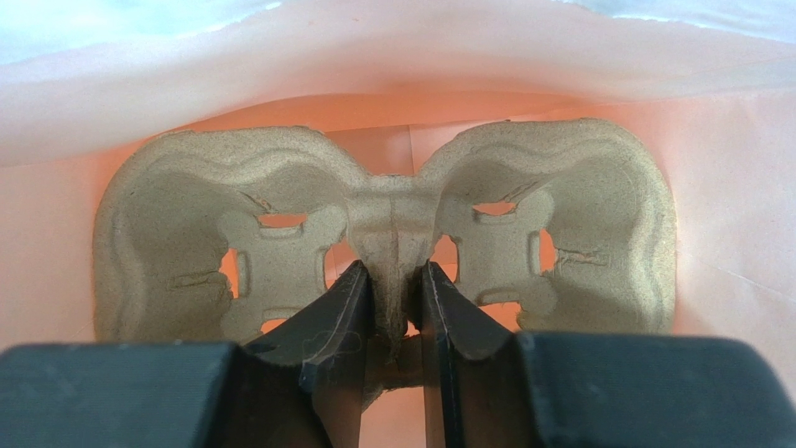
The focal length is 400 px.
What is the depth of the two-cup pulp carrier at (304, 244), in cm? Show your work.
Real span ≈ 20.3 cm
Edge pixels: (92, 250), (674, 235)
Span in the image = √((674 - 92)² + (250 - 235)²) = 582 px
Distance from the camera = focal length · real span / span in the image = 400 · 20.3 / 582 = 14.0 cm
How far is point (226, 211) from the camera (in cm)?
15.7
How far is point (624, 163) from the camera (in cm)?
14.6
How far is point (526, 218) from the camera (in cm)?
18.0
